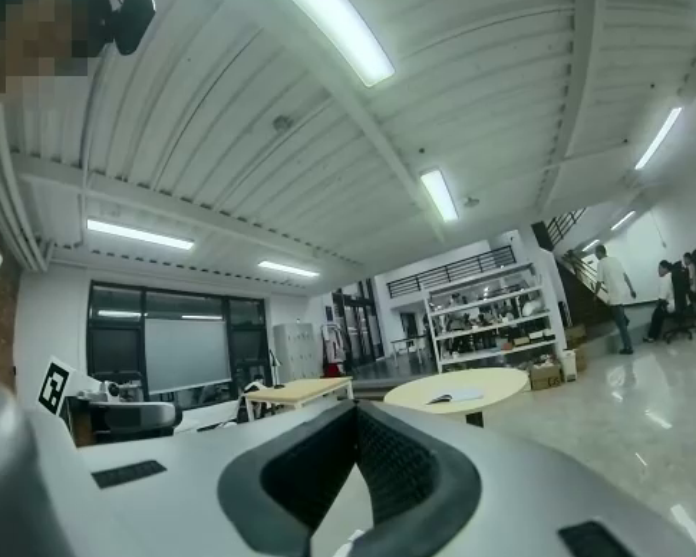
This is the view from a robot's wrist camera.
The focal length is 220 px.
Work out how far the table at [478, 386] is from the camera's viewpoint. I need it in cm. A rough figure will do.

roughly 115 centimetres

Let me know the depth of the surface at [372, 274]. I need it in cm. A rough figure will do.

roughly 507 centimetres

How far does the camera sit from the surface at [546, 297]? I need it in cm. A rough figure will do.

roughly 273 centimetres

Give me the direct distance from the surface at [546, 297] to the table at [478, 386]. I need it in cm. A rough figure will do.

roughly 287 centimetres

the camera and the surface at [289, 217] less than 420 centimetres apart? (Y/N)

Y

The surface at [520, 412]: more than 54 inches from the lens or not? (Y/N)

Y

